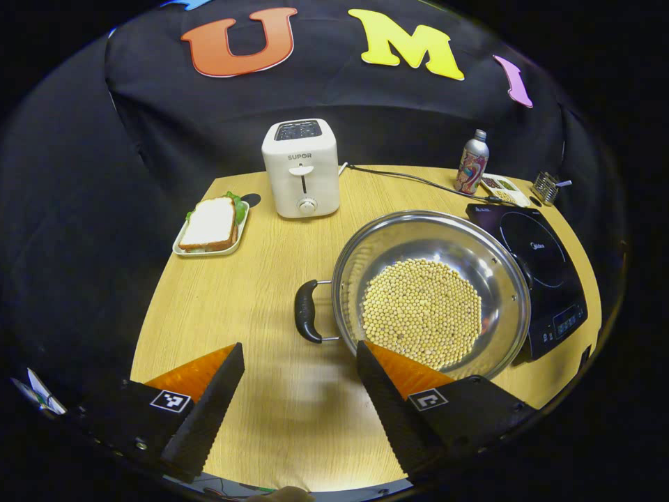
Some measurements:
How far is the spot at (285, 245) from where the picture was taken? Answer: 362 mm.
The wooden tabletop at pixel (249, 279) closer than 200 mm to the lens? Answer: No.
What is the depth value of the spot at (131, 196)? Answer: 451 mm.
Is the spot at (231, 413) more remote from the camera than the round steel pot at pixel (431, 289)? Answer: No.
